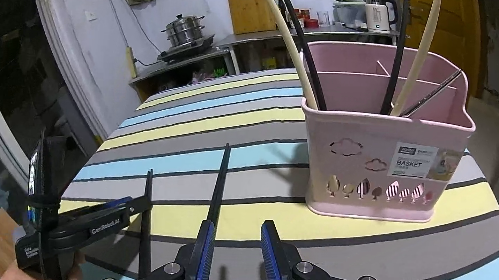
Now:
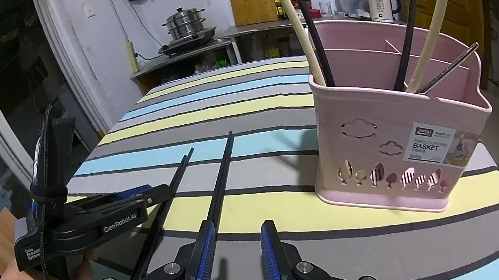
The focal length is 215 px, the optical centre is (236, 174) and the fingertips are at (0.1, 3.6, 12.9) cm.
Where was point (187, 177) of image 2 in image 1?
[185, 186]
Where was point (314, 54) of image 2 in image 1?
[307, 77]
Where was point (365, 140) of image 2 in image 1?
[352, 158]
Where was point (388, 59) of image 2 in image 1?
[378, 81]
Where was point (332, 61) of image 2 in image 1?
[324, 82]
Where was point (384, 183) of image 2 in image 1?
[370, 195]
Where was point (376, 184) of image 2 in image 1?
[362, 196]
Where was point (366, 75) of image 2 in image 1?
[356, 96]
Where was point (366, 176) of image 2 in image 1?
[353, 190]
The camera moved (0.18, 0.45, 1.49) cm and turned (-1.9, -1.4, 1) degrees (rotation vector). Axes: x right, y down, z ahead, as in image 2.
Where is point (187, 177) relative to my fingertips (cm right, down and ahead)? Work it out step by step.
Match in image 1: (185, 186)
Lens distortion: small
Corrected for the turn = (185, 186) rotated by (1.9, 1.4, -1) degrees = (191, 180)
Shift in x = 191 - 187 = 4 px, too small to triangulate
Estimated depth ~ 26.1 cm
Right of the camera = (x - centre x) * depth / focal length = (187 - 236) * 26.1 / 215 = -5.9 cm
Down from the camera = (y - centre y) * depth / focal length = (177 - 174) * 26.1 / 215 = 0.4 cm
Offset = (right, down, depth) - fingertips = (-5.9, 0.4, 26.1) - (0.1, 3.6, 12.9) = (-6.0, -3.2, 13.2) cm
Would closing now pinch that exact spot? no
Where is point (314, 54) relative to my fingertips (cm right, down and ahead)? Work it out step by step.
Match in image 1: (307, 77)
Lens distortion: too large to triangulate
Estimated depth ~ 11.6 cm
Right of the camera ~ 5.0 cm
Down from the camera ~ -7.7 cm
Offset = (right, down, depth) - fingertips = (5.0, -7.7, 11.6) - (0.1, 3.6, 12.9) = (4.9, -11.3, -1.3) cm
Would closing now pinch that exact spot? no
